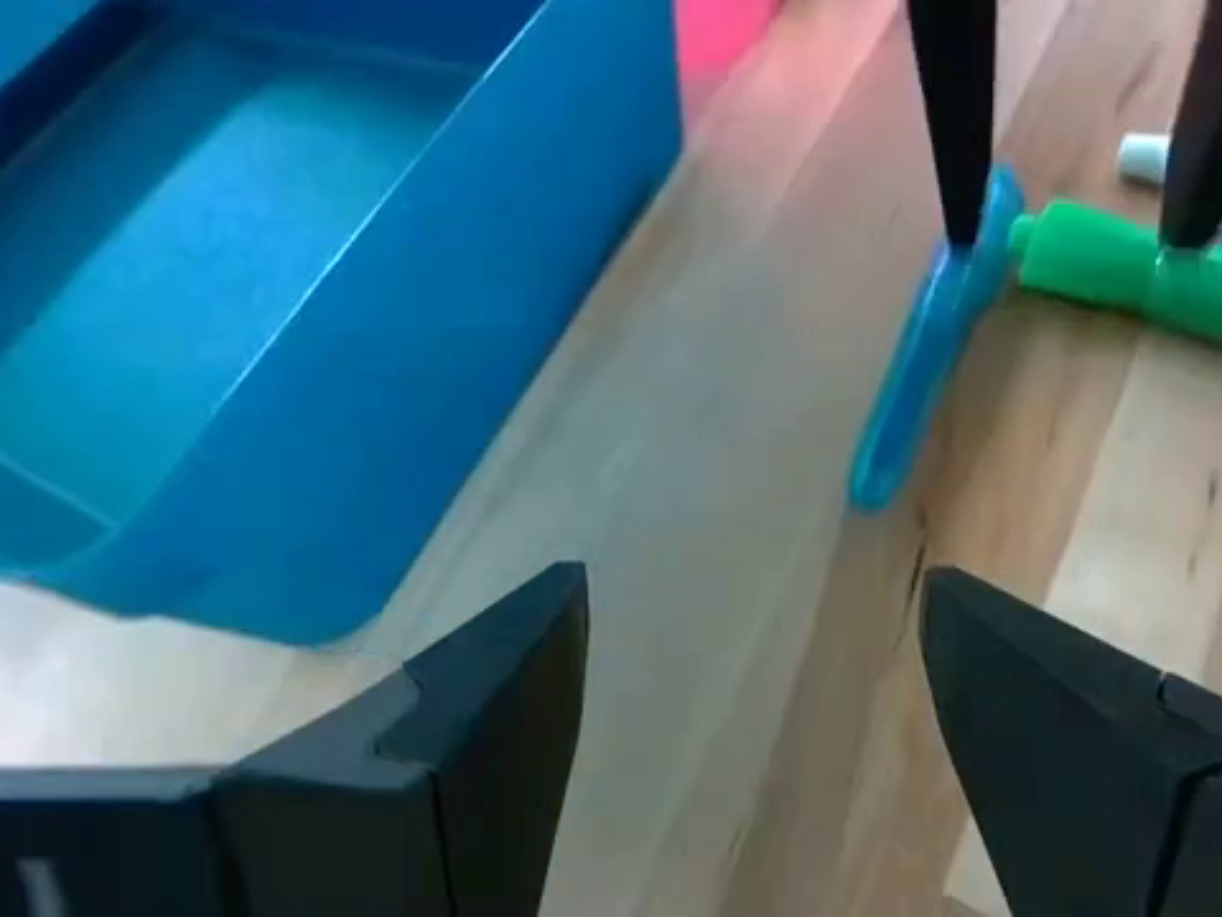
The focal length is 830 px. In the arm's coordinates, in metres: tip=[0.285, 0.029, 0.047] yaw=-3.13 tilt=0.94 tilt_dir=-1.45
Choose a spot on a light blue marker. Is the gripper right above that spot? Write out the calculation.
Light blue marker: at (922, 345)
Spot straight below the gripper: (792, 715)
Error right in the image: about 0.033 m
Error up in the image: about 0.071 m
Image right, in the arm's axes = (cos(yaw), sin(yaw)) = (cos(-3.13), sin(-3.13)) = (-1.000, -0.012)
Image up, in the arm's axes = (-sin(yaw), cos(yaw)) = (0.012, -1.000)
Move = error right * image right + error up * image up = 0.033 * (-1.000, -0.012) + 0.071 * (0.012, -1.000) = (-0.032, -0.071) m
Goal = tip + move = (0.285, 0.029) + (-0.032, -0.071) = (0.253, -0.042) m
Distance to move = sqrt((-0.032)^2 + (-0.071)^2) = 0.078 m
Lined up (within 0.02 m)? 0.078 >= 0.02, so no
